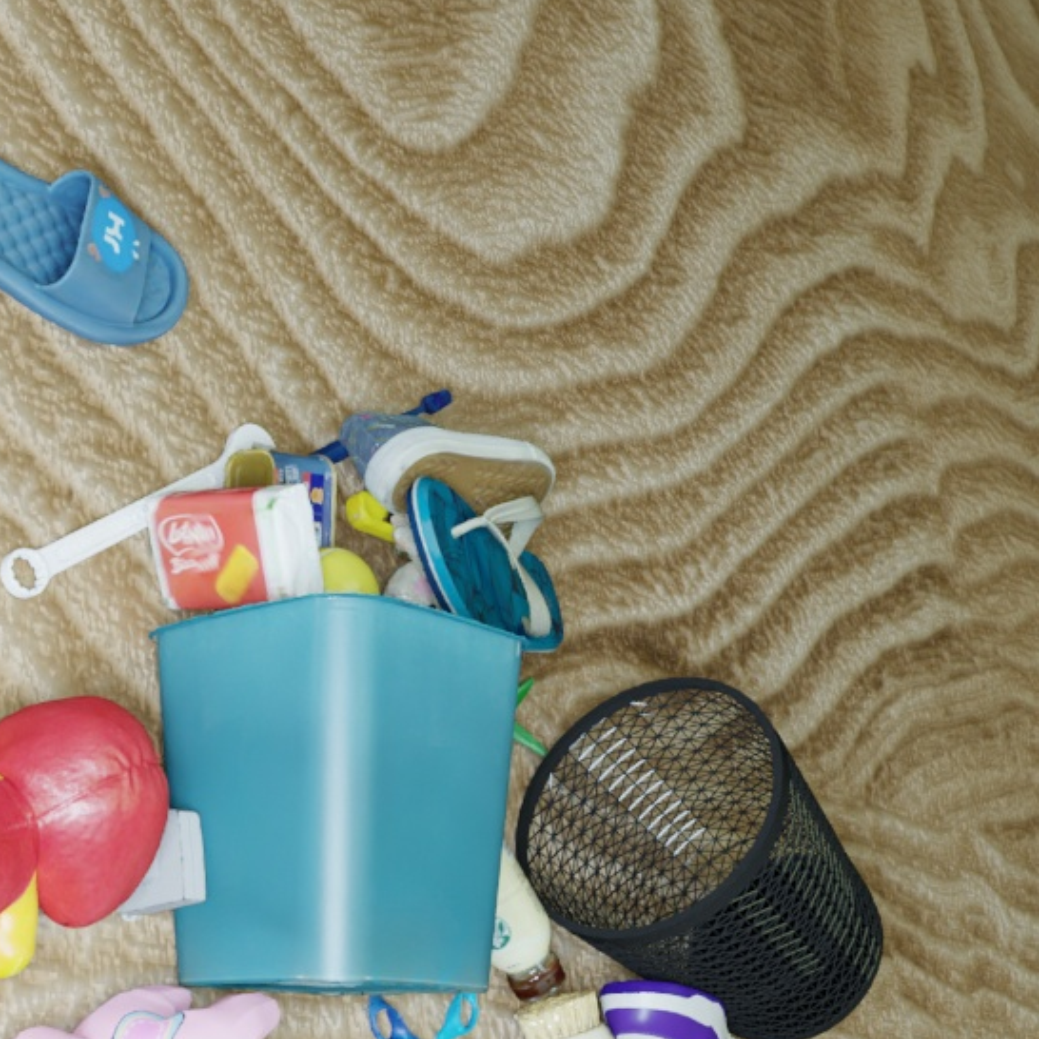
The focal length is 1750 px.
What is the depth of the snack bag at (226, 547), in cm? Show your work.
Edges: (152, 547), (321, 547)
True size across the view: about 10.6 cm
Size in the image = 321 - 152 = 169 px
Depth = focal length * true size / size in the image = 1750 * 10.6 / 169 = 109.8 cm
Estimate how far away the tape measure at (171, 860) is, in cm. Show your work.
Edges: (189, 810), (134, 917)
True size across the view: about 7.1 cm
Size in the image = sqrt((189 - 134)^2 + (917 - 810)^2) = 120 px
Depth = focal length * true size / size in the image = 1750 * 7.1 / 120 = 103.5 cm
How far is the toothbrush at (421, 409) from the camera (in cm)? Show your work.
Edges: (324, 457), (452, 393)
True size across the view: about 11.0 cm
Size in the image = sqrt((452 - 324)^2 + (457 - 393)^2) = 143 px
Depth = focal length * true size / size in the image = 1750 * 11.0 / 143 = 134.6 cm
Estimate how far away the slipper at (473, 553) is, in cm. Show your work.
Edges: (416, 479), (554, 649)
True size across the view: about 16.4 cm
Size in the image = sqrt((554 - 416)^2 + (649 - 479)^2) = 219 px
Depth = focal length * true size / size in the image = 1750 * 16.4 / 219 = 131.1 cm
